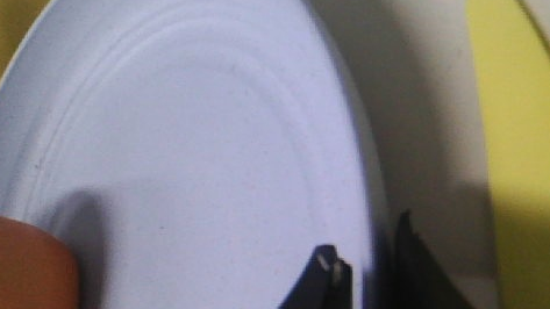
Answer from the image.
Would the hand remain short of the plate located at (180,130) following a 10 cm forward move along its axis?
no
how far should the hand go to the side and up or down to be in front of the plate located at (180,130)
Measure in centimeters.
left: 6.3; up: 0.4
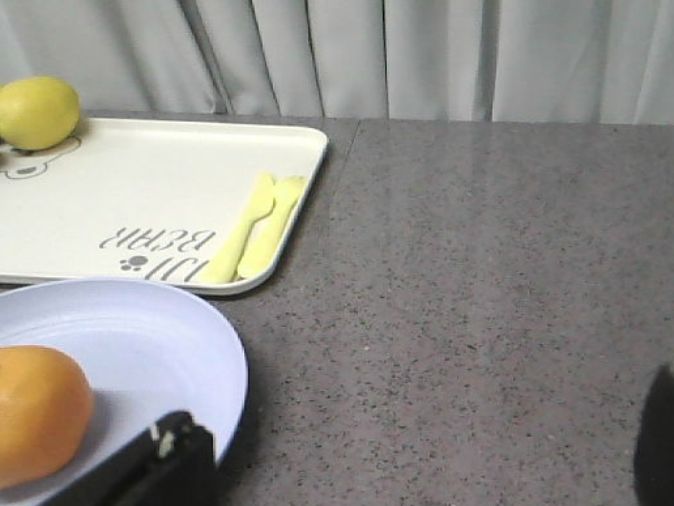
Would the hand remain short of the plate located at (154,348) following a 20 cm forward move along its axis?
yes
